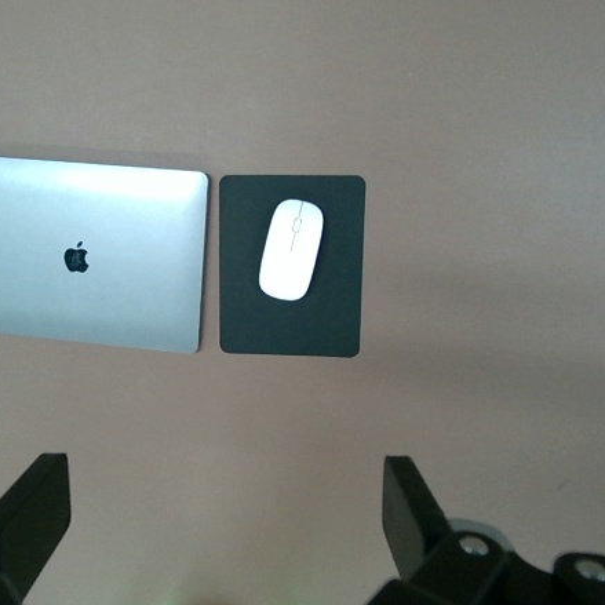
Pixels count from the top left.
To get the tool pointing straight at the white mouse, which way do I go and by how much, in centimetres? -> Right: 5.1 centimetres and up: 8.8 centimetres
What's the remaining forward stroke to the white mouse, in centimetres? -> Approx. 43.4 centimetres
